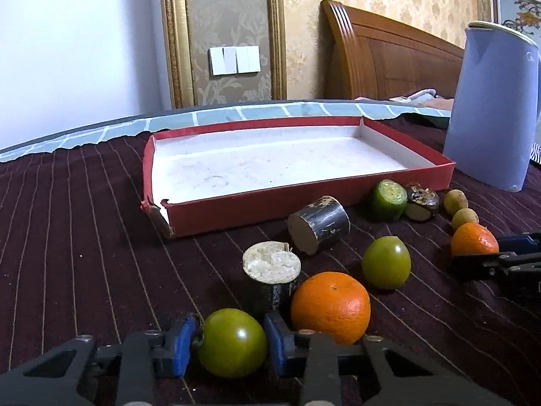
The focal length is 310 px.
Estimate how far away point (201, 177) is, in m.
0.328
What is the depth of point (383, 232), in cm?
23.6
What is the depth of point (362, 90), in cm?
103.3
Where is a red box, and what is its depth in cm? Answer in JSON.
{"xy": [224, 175], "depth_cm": 32.9}
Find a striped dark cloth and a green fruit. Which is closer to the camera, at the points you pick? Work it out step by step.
Striped dark cloth: at (46, 250), depth ≈ 24.0 cm
Green fruit: at (233, 348), depth ≈ 12.5 cm
Comparison: 12.5 < 24.0
Answer: green fruit
